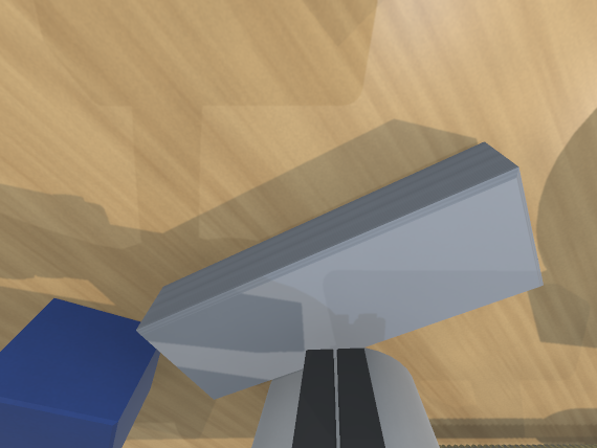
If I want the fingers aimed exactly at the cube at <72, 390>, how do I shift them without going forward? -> 7.0 cm left, then 1.1 cm down
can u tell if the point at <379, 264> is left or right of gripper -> Right
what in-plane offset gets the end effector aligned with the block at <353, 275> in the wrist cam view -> 0.4 cm right, then 2.0 cm up
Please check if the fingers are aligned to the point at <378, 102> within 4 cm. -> Nope
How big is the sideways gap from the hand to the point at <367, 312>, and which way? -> 0.8 cm right
